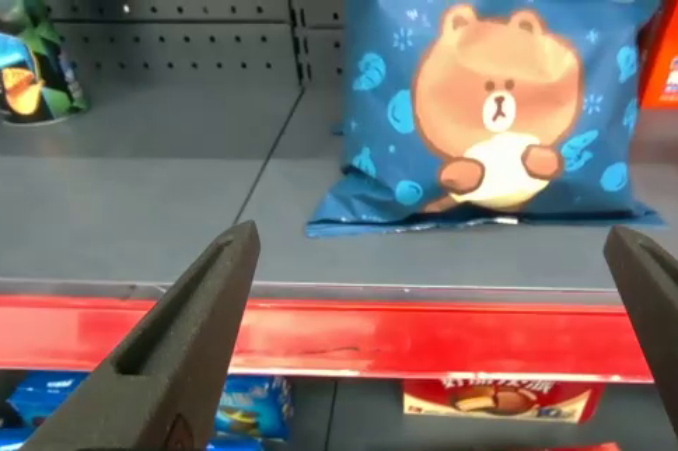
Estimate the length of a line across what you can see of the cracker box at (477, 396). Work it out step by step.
Physical span ≈ 23.5 cm
Edges: (403, 393), (596, 403)
Span in pixels = sqrt((596 - 403)^2 + (403 - 393)^2) = 193 px
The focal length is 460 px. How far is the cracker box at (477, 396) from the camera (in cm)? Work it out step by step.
Depth = focal length * physical span / span in pixels = 460 * 23.5 / 193 = 56.0 cm
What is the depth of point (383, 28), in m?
0.212
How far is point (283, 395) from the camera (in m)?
0.530
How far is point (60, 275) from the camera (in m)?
0.226
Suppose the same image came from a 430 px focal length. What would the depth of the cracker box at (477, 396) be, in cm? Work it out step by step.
Depth = focal length * physical span / span in pixels = 430 * 23.5 / 193 = 52.4 cm
